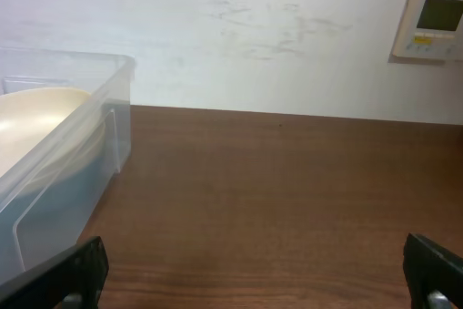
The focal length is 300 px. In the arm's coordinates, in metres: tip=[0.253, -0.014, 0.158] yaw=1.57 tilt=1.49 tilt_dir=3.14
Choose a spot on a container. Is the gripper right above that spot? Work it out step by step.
Container: pixel (24, 221)
Going straight down, the gripper lands: below the image
Error right in the image ≈ -0.144 m
Error up in the image ≈ 0.079 m
Image right, in the arm's axes = (cos(yaw), sin(yaw)) = (cos(1.57), sin(1.57)) = (0.001, 1.000)
Image up, in the arm's axes = (-sin(yaw), cos(yaw)) = (-1.000, 0.001)
Move = error right × image right + error up × image up = -0.144 × (0.001, 1.000) + 0.079 × (-1.000, 0.001) = (-0.079, -0.144) m
Goal = tip + move = (0.253, -0.014) + (-0.079, -0.144) = (0.174, -0.158) m
Length of the move = √((-0.079)² + (-0.144)²) = 0.164 m
Lined up (within 0.02 m)? 0.164 ≥ 0.02, so no
